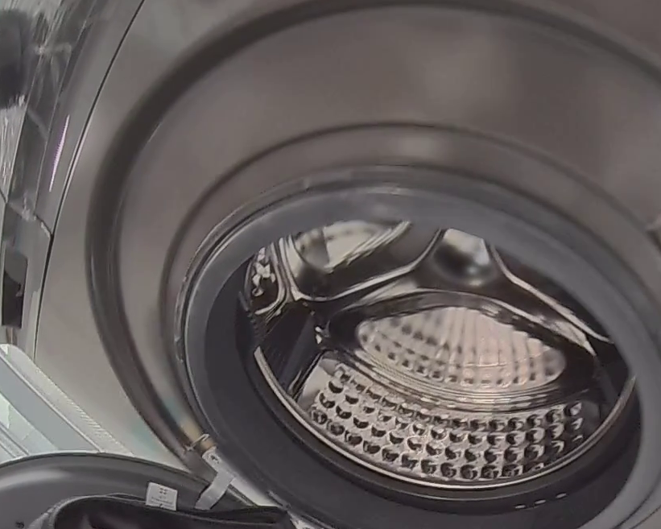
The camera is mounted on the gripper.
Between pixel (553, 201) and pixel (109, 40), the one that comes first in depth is pixel (553, 201).
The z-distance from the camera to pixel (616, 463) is 9 in.
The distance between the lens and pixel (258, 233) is 8 in.
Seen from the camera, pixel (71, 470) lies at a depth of 12 in.
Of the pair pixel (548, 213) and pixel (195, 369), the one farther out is pixel (195, 369).
